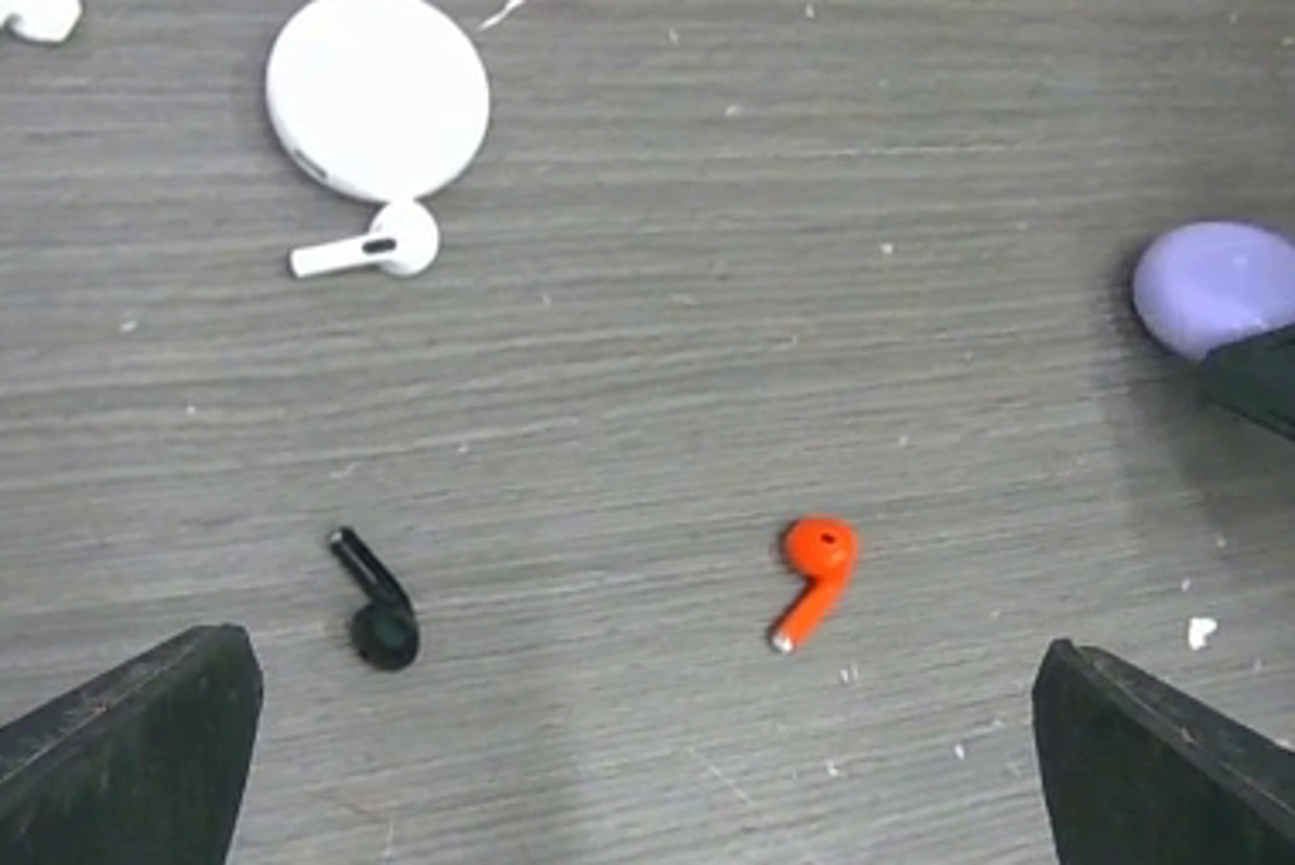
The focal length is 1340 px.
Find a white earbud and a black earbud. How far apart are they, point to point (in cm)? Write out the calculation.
White earbud: pixel (32, 1), depth ≈ 28.2 cm
Black earbud: pixel (380, 627), depth ≈ 27.2 cm
Difference in the image plane ≈ 15.2 cm
Depth difference = 28.2 − 27.2 = 1.0 cm
Straight-line distance = √(difference in the image plane² + depth difference²) = √(15.2² + 1.0²) = 15.2 cm
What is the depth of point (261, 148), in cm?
30.0
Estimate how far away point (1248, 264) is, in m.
0.352
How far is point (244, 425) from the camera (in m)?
0.284
